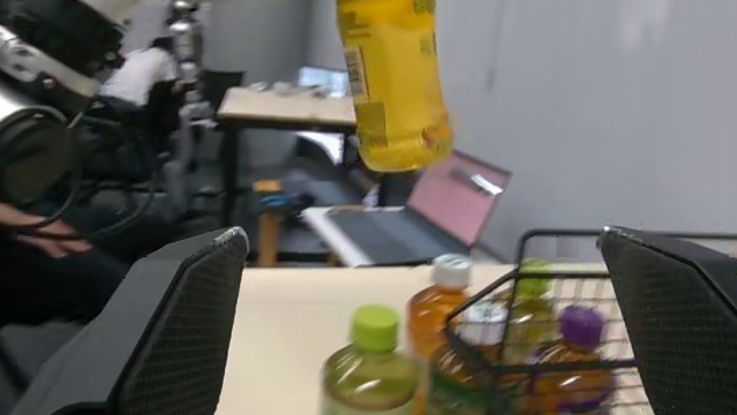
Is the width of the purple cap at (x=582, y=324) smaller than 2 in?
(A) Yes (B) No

A

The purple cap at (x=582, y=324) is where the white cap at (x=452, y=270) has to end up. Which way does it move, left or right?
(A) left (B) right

B

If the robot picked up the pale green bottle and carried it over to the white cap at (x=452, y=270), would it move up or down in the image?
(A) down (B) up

B

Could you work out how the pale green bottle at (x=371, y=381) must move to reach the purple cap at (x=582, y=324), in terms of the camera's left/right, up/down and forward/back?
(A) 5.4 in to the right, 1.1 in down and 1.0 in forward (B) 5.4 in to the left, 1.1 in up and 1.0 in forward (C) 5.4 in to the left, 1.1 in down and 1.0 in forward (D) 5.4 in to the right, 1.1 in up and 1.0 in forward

D

